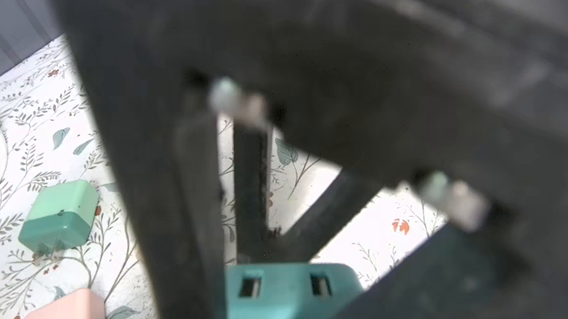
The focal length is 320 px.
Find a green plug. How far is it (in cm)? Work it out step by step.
Pixel: (58, 217)
Edges: (32, 204), (91, 231)
Apparent span = √((91 − 32)² + (231 − 204)²) = 65 px
Real span ≈ 4.9 cm
Depth = focal length × real span / apparent span = 320 × 4.9 / 65 = 24.1 cm
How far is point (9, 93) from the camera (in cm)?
42.5
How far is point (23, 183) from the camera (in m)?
0.31
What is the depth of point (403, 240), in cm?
22.1
